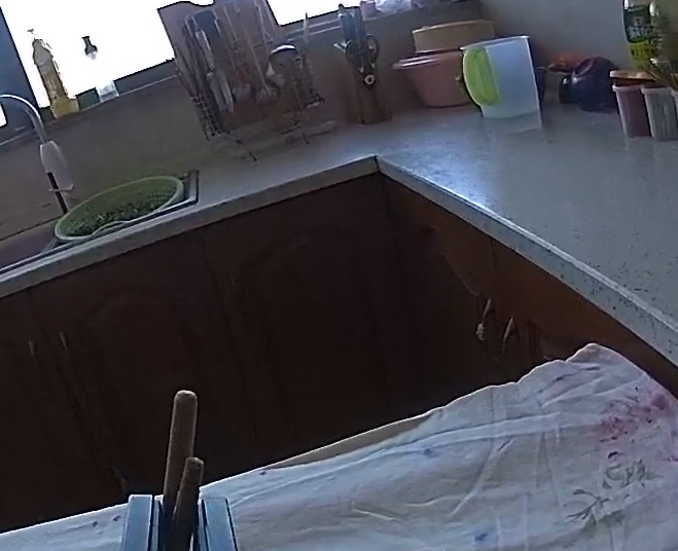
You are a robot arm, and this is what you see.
Q: Depth to the spot at pixel 399,511, please. Report lengths in cm. Leave out the unit.
A: 38.4
Q: How much deeper does the spot at pixel 118,168 sit in the image than the spot at pixel 576,329 (cm)? Leave out the unit.
A: 97.8
Q: Camera distance of the grey counter at 671,253 (cm)? Leave out the unit.
A: 51.3
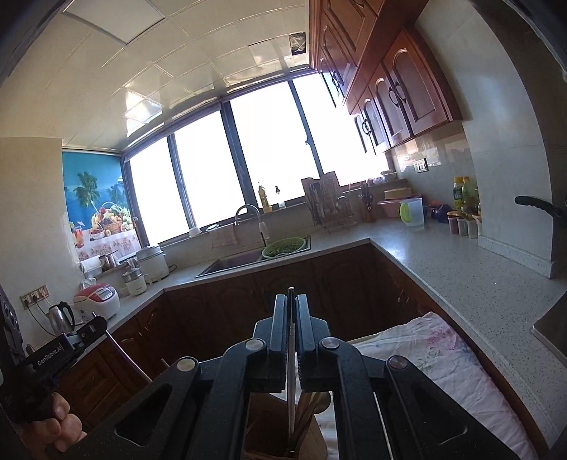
Q: Depth to the spot at pixel 167,143, please. Report lengths in cm. Leave out the unit.
A: 196.6
Q: How much deeper does the spot at pixel 179,238 sit in the image than the spot at pixel 372,240 (cm)? Leave out the unit.
A: 94.5
Q: Camera distance of the spot at pixel 142,306 (cm)? Leave out the unit.
A: 113.7
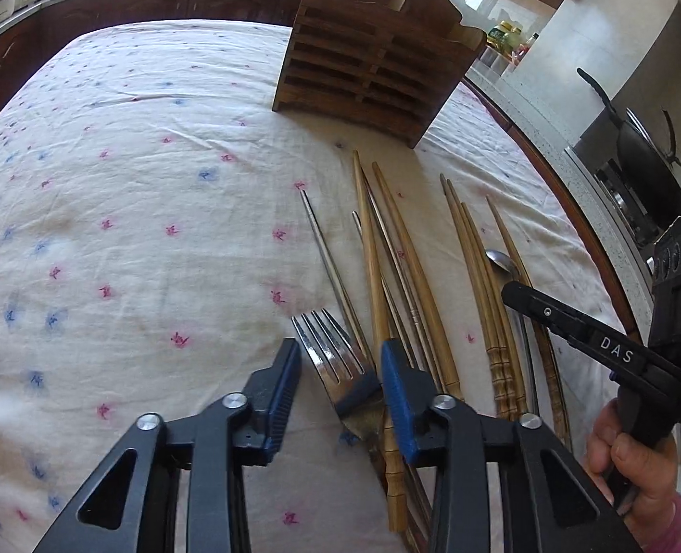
Q: Depth to the spot at pixel 321,349, please. Report lengths in cm. Leave out the unit.
A: 13.2
Q: Camera distance of the spot at pixel 284,116 (cm)? Leave out the unit.
A: 21.7
